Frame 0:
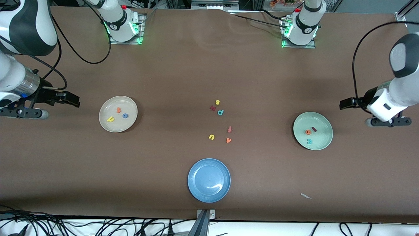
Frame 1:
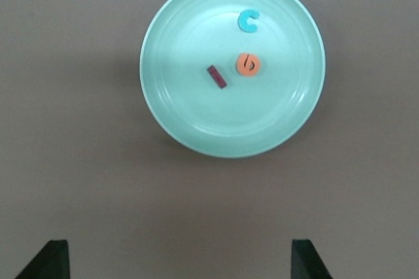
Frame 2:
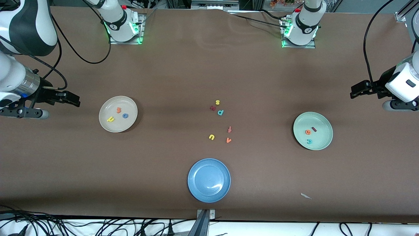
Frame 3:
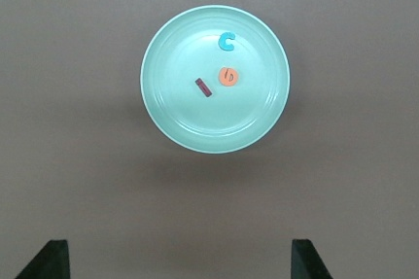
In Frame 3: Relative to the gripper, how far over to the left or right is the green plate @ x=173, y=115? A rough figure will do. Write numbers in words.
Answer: Three centimetres to the left.
